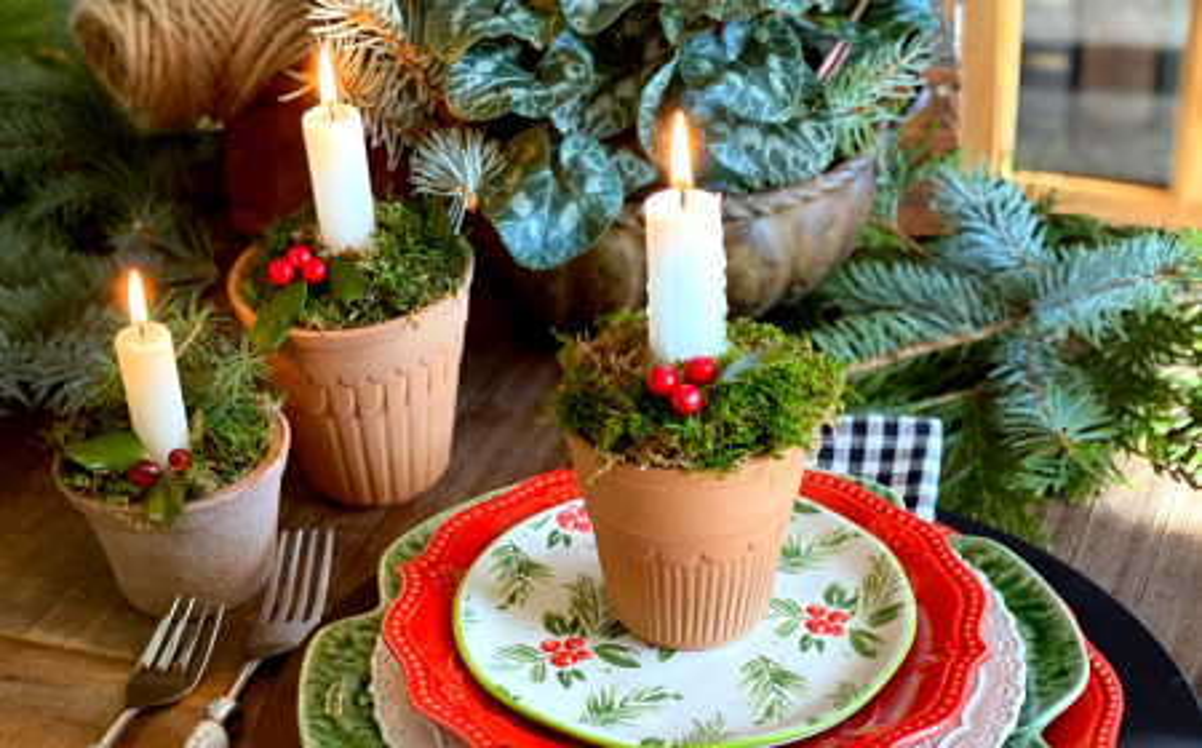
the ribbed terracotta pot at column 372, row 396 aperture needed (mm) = 107
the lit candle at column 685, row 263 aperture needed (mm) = 30
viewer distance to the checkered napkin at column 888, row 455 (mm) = 962
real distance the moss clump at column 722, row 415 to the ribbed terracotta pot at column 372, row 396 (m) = 0.314
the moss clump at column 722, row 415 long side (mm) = 112
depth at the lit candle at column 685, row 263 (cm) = 73.6
